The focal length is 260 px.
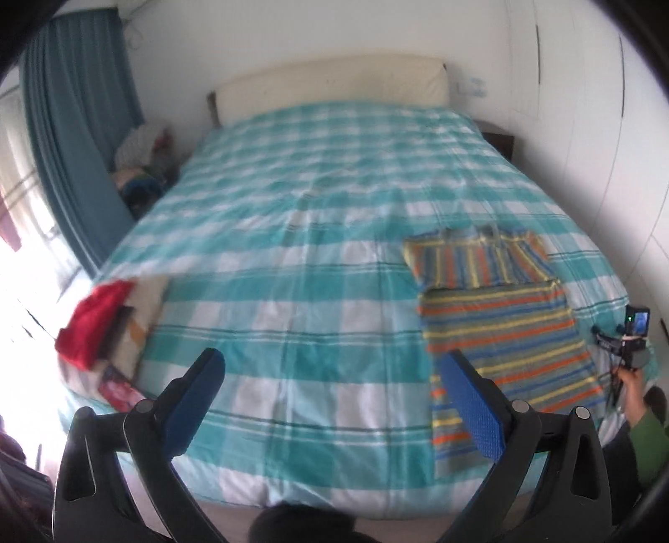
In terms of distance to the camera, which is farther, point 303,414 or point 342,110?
point 342,110

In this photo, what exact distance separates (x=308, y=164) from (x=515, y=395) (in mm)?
1116

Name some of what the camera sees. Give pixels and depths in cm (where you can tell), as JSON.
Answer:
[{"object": "whole bed", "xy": [317, 259], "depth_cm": 60.3}, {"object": "green sleeve", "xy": [650, 442]}, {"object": "cream headboard", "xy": [330, 85], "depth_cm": 135.0}, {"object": "teal curtain", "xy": [80, 137]}, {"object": "red cloth", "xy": [93, 322]}, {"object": "striped shirt", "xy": [501, 330], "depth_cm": 40.3}]

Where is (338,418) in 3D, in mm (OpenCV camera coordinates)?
(11, 216, 350)

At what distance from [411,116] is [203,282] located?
1.46 m

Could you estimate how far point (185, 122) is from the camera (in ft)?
5.39

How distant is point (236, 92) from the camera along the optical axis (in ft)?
4.64

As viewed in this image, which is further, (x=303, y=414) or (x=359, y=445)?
(x=303, y=414)

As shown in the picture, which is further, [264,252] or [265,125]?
[265,125]

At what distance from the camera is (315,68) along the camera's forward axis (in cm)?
129.5

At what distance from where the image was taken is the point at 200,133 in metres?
1.72

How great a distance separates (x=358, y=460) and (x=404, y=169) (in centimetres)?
96.9

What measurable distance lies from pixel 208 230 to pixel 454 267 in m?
0.75

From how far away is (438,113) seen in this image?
1314 mm

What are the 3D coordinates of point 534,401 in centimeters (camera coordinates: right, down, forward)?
(34.5, 21.1, 29.4)

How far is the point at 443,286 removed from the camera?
0.50 m

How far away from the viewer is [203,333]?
0.49 meters

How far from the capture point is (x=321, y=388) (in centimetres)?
39.0
